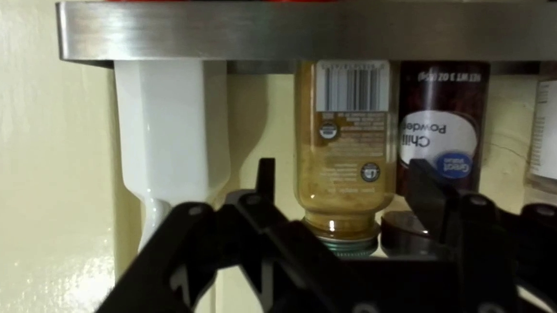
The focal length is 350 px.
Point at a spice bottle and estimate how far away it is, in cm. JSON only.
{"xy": [346, 149], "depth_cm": 17.0}
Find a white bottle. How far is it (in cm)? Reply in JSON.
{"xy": [171, 120], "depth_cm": 18.1}
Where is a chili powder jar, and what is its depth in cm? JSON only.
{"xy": [440, 116], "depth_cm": 17.0}
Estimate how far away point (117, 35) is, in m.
0.153
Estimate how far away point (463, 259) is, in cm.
8.6
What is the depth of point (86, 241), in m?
0.235
